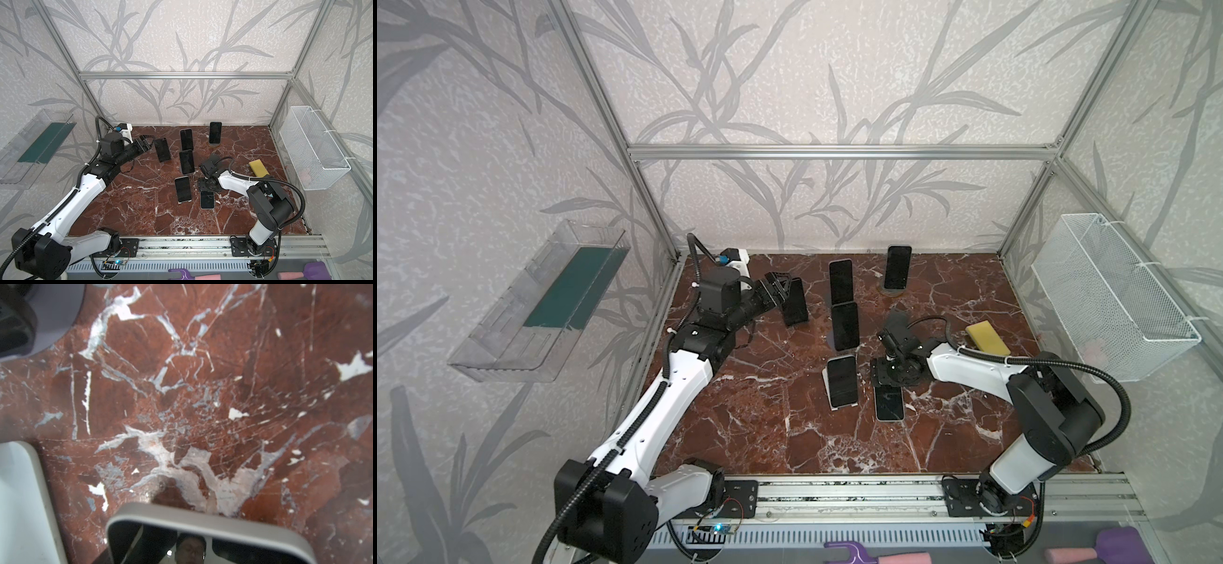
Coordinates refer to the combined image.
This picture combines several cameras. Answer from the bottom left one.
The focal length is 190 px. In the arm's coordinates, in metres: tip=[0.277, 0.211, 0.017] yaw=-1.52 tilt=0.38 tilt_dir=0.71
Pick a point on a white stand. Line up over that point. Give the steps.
White stand: pixel (10, 515)
Spot straight below the gripper: (200, 533)
Error right in the image ≈ -0.118 m
Error up in the image ≈ 0.001 m
Image right, in the arm's axes = (cos(yaw), sin(yaw)) = (cos(-1.52), sin(-1.52)) = (0.051, -0.999)
Image up, in the arm's axes = (-sin(yaw), cos(yaw)) = (0.999, 0.051)
Move = error right × image right + error up × image up = -0.118 × (0.051, -0.999) + 0.001 × (0.999, 0.051) = (-0.005, 0.118) m
Target = tip + move = (0.277, 0.211) + (-0.005, 0.118) = (0.272, 0.329) m
Distance to move = √((-0.005)² + 0.118²) = 0.118 m
Lined up to begin with (within 0.02 m)? 0.118 ≥ 0.02, so no
